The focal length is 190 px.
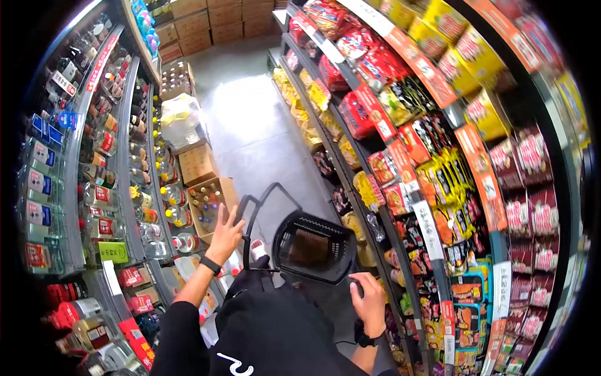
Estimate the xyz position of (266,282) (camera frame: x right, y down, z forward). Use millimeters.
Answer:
(-115, 303, 583)

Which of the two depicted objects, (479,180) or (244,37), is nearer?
(479,180)

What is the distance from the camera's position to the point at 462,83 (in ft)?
1.03

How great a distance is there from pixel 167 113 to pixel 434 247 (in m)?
1.51

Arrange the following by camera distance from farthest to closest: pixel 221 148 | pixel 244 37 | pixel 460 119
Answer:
pixel 244 37
pixel 221 148
pixel 460 119

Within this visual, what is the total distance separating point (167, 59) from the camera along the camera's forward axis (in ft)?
5.16

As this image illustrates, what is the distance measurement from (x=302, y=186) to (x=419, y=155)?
3.469 ft

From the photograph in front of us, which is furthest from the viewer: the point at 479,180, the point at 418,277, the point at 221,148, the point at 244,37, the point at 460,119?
the point at 244,37

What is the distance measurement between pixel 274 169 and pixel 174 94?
39.55 inches

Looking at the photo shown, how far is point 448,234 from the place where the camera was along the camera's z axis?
554 millimetres

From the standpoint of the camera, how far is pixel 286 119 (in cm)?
156.2

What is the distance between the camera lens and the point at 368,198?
924mm

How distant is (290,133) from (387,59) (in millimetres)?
1088

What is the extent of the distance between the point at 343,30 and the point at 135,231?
1.20 metres

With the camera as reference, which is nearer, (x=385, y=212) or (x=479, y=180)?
(x=479, y=180)

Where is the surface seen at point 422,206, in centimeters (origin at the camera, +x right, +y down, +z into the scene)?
(45.4, 5.5, 61.6)

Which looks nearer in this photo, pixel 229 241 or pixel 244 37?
pixel 229 241

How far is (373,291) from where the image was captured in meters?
0.39

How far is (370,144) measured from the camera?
3.031 feet

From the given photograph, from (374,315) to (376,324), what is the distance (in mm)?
25

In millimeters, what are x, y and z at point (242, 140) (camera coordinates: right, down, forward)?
(-490, -430, 1526)

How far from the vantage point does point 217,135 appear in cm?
151.6

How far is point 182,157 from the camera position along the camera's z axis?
1149 millimetres
